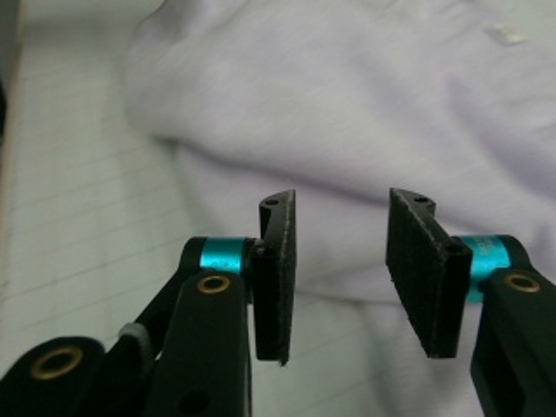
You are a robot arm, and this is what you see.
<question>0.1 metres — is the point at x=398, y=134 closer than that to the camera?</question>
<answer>No.</answer>
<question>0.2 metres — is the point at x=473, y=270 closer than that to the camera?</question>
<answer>Yes.</answer>
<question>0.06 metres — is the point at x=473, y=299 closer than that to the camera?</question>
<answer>No.</answer>
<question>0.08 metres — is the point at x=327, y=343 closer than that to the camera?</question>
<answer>No.</answer>
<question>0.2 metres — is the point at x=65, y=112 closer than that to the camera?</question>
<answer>No.</answer>
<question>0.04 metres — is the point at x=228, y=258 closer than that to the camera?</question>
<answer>No.</answer>
